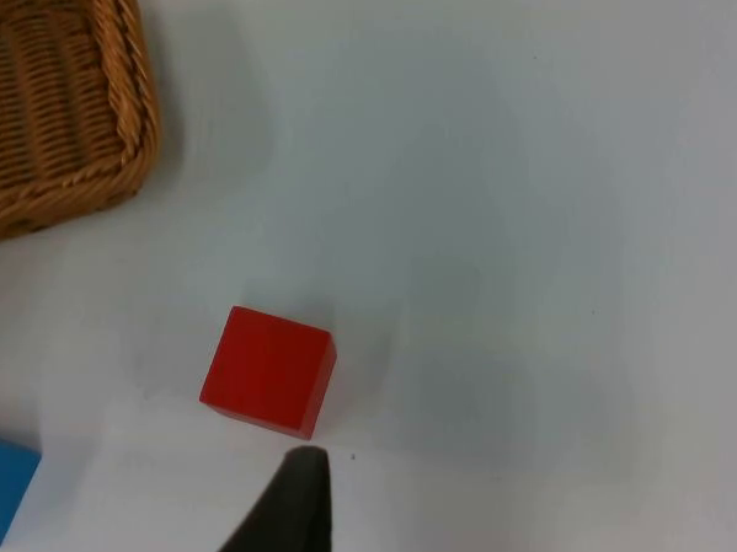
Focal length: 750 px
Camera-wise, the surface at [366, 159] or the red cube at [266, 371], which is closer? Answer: the red cube at [266, 371]
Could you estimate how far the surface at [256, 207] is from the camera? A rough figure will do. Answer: 43 centimetres
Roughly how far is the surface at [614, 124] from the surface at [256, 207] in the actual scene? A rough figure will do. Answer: 21 centimetres
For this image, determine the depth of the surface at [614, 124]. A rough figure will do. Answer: 44 centimetres
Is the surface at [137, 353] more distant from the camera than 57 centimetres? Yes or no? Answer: no
